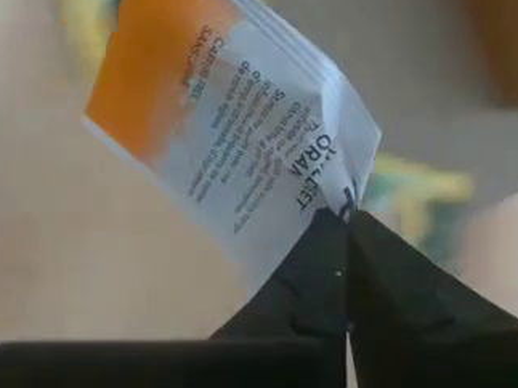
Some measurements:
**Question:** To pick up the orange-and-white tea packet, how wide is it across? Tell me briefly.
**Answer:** 5.7 cm

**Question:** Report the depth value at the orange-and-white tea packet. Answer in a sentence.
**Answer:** It's roughly 10.2 cm from the lens.

